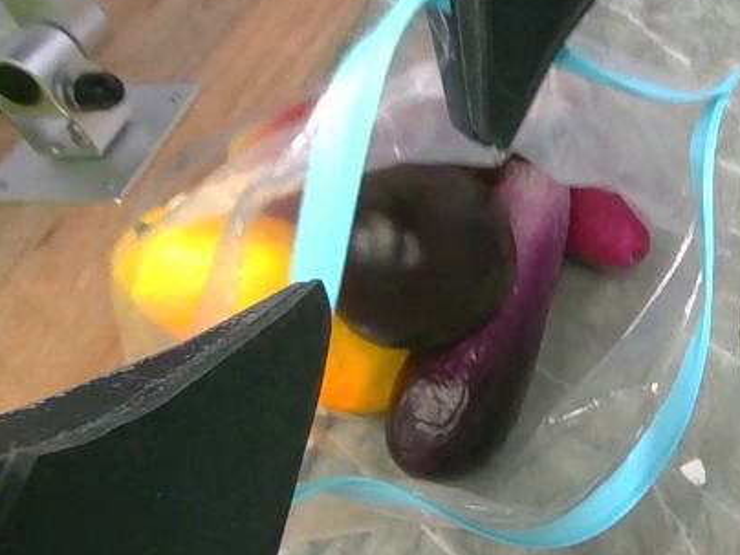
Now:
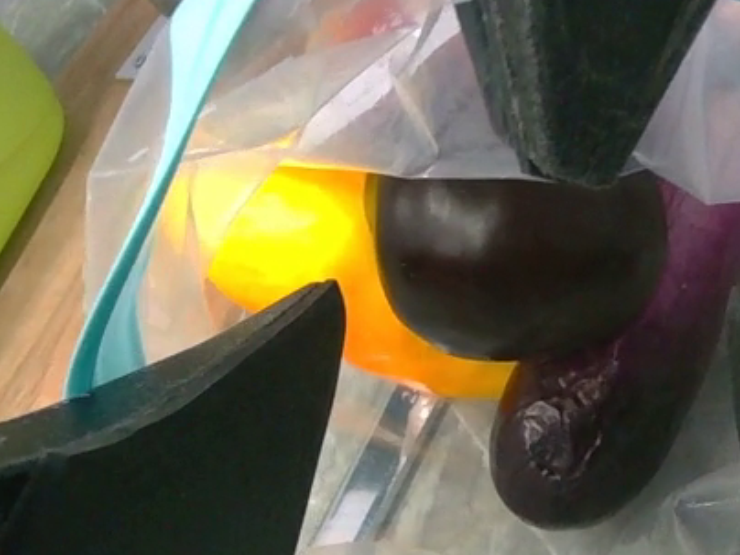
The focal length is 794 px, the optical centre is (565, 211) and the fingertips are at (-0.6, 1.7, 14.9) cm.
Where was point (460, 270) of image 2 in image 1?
[393, 276]
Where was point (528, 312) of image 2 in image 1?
[430, 309]
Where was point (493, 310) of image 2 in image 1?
[410, 308]
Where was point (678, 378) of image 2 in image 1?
[518, 356]
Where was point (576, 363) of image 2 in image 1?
[448, 351]
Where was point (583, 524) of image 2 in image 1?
[455, 477]
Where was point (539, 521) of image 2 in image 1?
[422, 472]
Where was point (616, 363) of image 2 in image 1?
[475, 349]
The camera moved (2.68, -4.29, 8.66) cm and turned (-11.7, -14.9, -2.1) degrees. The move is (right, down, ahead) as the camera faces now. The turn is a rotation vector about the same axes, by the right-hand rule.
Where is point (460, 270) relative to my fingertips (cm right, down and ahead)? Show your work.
Same point in image 1: (393, 276)
Lens distortion: small
Without the rotation = (393, 276) rotated by (11.7, 14.9, 2.1) degrees = (603, 110)
Disparity in y = 110 − 270 = -160 px
Pixels from centre = 110 − 211 = -101 px
Depth = (focal length × move down − pixels from centre × move ahead) ÷ disparity = (794 × (-4.29) − (-101) × 8.66) ÷ (-160) = (-3406.26 − (-874.66)) ÷ (-160) = -2531.6 ÷ (-160) = 15.8 cm
Right of the camera = (x − centre x) × depth ÷ focal length = (460 − 565) × 15.8 ÷ 794 = -2.1 cm
Down from the camera = (y − centre y) × depth ÷ focal length = (270 − 211) × 15.8 ÷ 794 = 1.2 cm
Offset = (right, down, depth) − fingertips = (-2.1, 1.2, 15.8) − (-0.6, 1.7, 14.9) = (-1.5, -0.5, 0.9) cm
Would the fingertips close on that exact spot? maybe
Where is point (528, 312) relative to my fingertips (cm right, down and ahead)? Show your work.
Same point in image 1: (430, 309)
Lens distortion: small
Without the rotation = (430, 309) rotated by (11.7, 14.9, 2.1) degrees = (638, 144)
Disparity in y = 144 − 312 = -168 px
Pixels from centre = 144 − 211 = -67 px
Depth = (focal length × move down − pixels from centre × move ahead) ÷ disparity = (794 × (-4.29) − (-67) × 8.66) ÷ (-168) = (-3406.26 − (-580.22)) ÷ (-168) = -2826.04 ÷ (-168) = 16.8 cm
Right of the camera = (x − centre x) × depth ÷ focal length = (528 − 565) × 16.8 ÷ 794 = -0.8 cm
Down from the camera = (y − centre y) × depth ÷ focal length = (312 − 211) × 16.8 ÷ 794 = 2.1 cm
Offset = (right, down, depth) − fingertips = (-0.8, 2.1, 16.8) − (-0.6, 1.7, 14.9) = (-0.2, 0.4, 1.9) cm
Would the fingertips close on that exact spot? maybe
